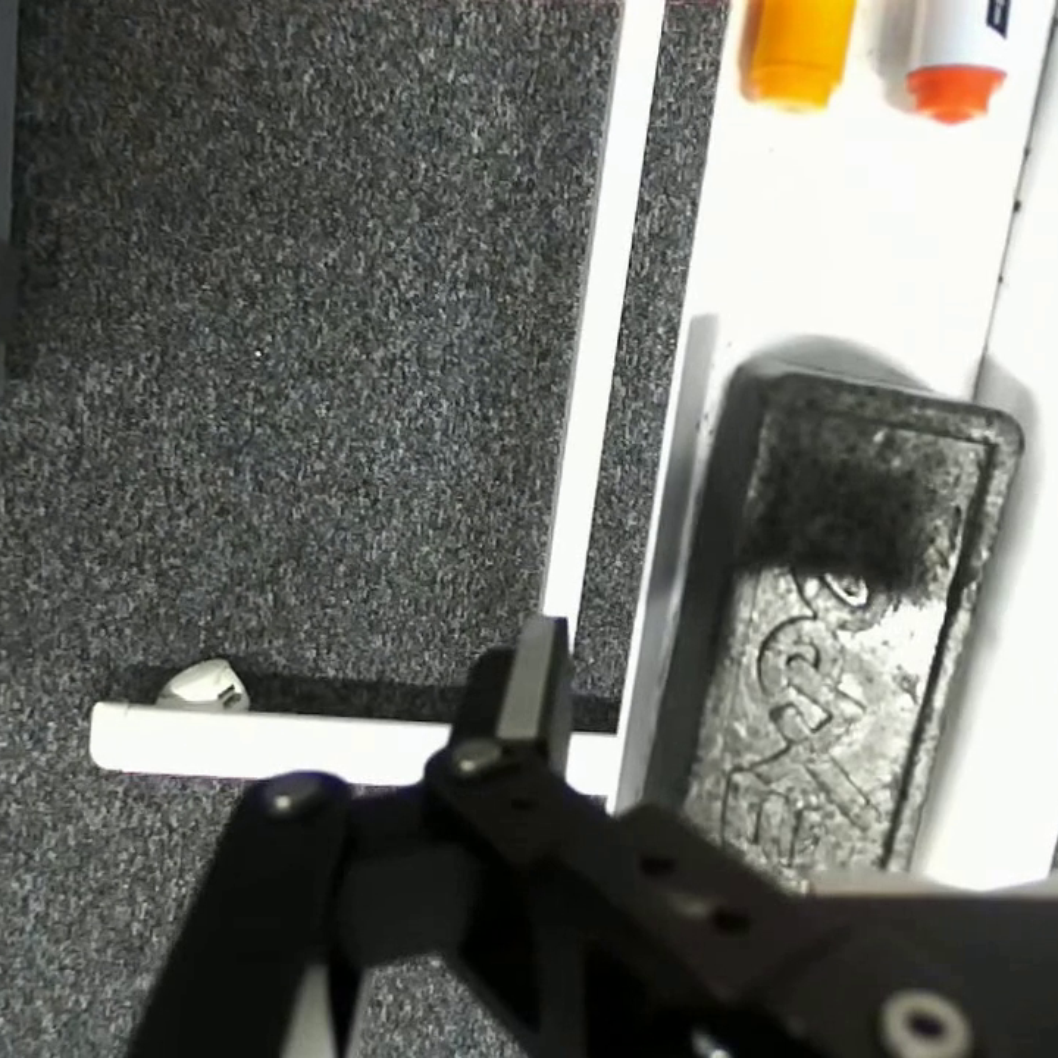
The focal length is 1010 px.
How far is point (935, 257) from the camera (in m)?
0.201
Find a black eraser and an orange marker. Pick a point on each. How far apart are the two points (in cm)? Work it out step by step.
Black eraser: at (844, 626), depth ≈ 18.5 cm
Orange marker: at (800, 55), depth ≈ 17.7 cm
Gap across the image ≈ 10.2 cm
Depth gap = 18.5 − 17.7 = 0.8 cm
Total distance = √(gap across the image² + depth gap²) = √(10.2² + 0.8²) = 10.2 cm
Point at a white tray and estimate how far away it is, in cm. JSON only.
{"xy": [861, 252], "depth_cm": 19.6}
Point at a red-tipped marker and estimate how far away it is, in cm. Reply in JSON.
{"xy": [960, 60], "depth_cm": 17.8}
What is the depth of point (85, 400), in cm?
88.9
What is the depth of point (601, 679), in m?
1.037
